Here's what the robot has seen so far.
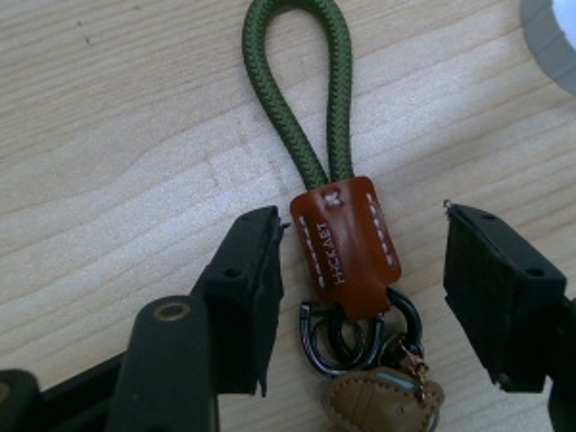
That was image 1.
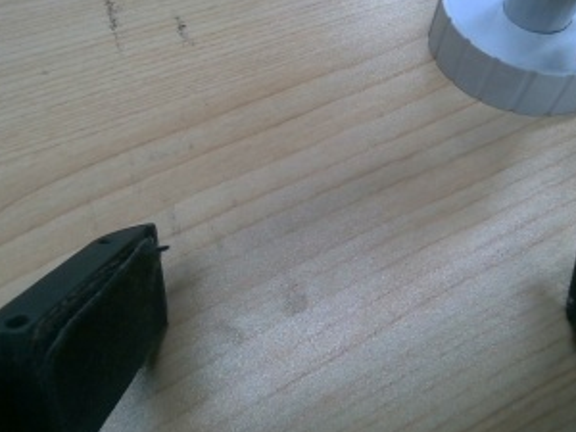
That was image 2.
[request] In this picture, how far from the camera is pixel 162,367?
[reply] That's 9.2 centimeters.
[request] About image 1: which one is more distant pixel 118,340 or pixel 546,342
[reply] I'd go with pixel 118,340.
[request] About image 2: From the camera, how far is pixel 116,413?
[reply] About 8.9 centimeters.
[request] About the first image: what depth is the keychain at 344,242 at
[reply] 11.6 centimeters.
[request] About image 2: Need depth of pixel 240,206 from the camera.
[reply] I'd estimate 10.9 centimeters.
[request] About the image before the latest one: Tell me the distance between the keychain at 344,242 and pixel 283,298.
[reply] Straight line: 2.8 centimeters.
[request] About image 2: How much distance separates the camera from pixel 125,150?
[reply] It's about 11.9 centimeters away.
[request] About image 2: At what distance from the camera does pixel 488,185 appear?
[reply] 10.5 centimeters.
